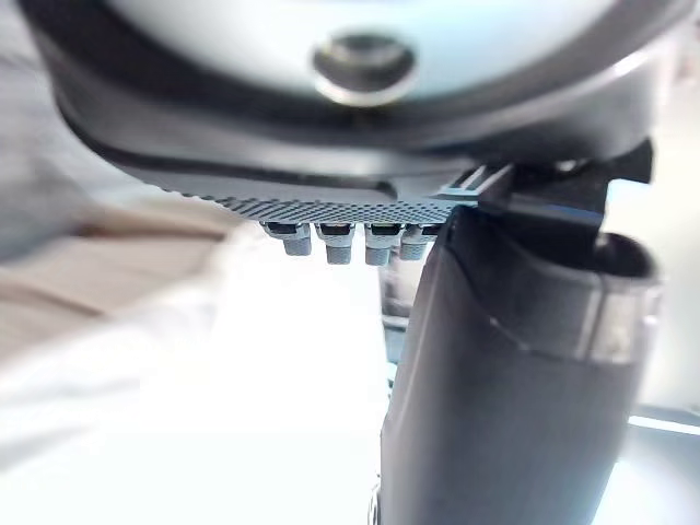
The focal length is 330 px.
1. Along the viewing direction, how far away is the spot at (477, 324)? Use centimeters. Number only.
5.2
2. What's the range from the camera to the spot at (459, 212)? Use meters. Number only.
0.059
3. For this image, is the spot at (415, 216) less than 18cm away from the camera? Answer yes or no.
yes
